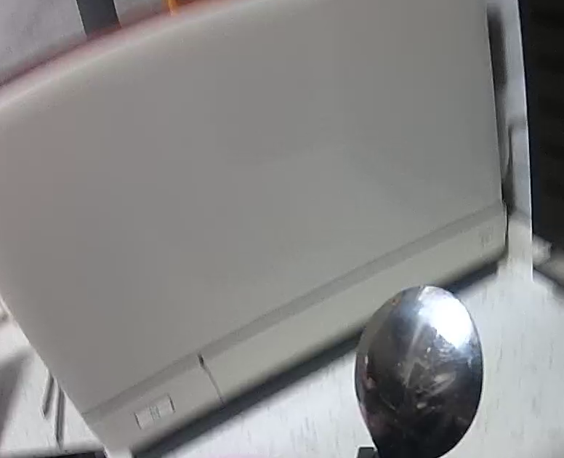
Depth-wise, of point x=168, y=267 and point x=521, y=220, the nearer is point x=168, y=267.
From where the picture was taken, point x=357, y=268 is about 39 cm away.
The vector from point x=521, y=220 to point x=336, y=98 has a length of 21 cm.
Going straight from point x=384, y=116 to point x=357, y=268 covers 11 cm.
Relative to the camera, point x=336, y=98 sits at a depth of 34 cm.
